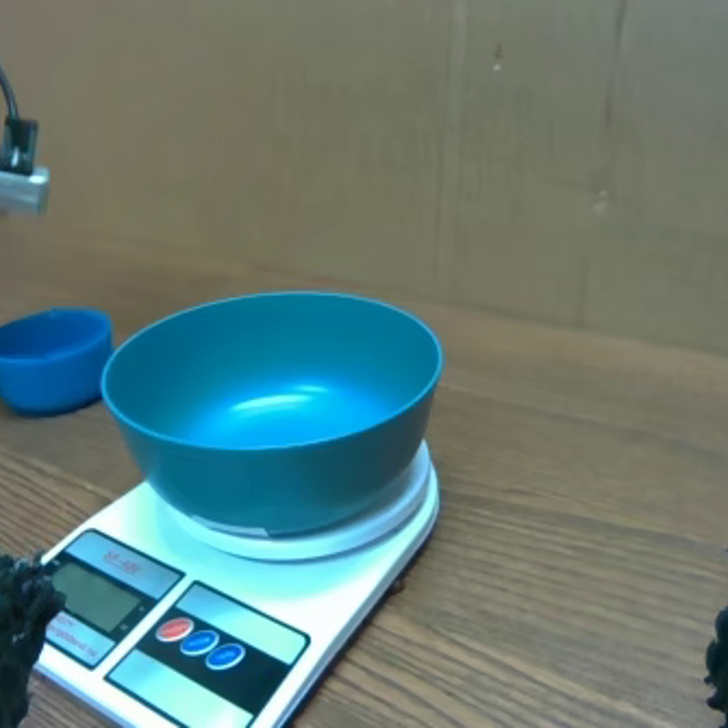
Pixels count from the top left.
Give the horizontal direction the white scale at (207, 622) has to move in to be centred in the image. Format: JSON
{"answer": "right"}
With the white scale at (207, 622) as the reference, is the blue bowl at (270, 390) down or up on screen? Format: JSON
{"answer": "up"}
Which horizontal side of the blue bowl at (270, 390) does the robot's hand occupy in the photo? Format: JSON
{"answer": "right"}
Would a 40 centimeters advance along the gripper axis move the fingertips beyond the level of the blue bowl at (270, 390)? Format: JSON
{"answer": true}
